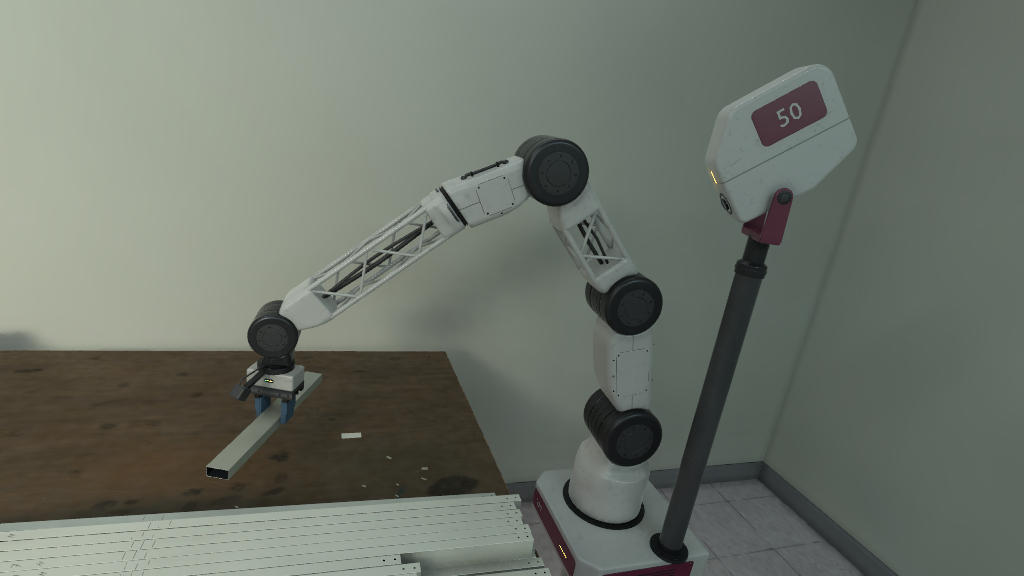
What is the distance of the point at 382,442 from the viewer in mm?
1270

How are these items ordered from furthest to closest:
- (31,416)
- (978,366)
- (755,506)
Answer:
(755,506) → (978,366) → (31,416)

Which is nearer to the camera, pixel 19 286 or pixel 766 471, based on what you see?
pixel 19 286

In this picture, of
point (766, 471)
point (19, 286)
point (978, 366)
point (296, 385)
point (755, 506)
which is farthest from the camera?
point (766, 471)

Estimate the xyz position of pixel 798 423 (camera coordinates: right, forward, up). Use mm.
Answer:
(1406, 2624, -665)

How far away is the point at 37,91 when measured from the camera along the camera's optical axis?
1408mm

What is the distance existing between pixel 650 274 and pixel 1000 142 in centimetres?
128.2

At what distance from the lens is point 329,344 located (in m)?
1.880

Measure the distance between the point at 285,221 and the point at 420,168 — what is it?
463 mm

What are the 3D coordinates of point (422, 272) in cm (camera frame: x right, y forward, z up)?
(-31.8, 189.9, 5.5)

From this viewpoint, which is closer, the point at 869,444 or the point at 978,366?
the point at 978,366

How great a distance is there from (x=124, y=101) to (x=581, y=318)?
164.8cm

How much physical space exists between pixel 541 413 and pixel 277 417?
135.2cm

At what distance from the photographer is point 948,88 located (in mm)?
2055

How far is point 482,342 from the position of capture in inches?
81.36

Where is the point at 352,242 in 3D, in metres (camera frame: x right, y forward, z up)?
(-0.534, 1.789, 0.152)

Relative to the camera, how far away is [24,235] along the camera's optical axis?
1502 mm

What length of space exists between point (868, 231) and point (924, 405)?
748 millimetres

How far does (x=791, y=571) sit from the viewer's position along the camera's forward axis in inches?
87.50

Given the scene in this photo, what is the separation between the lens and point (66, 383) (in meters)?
1.305

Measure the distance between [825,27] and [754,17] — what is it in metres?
0.342

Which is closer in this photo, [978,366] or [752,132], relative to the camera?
[752,132]

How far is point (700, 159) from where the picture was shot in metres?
2.101
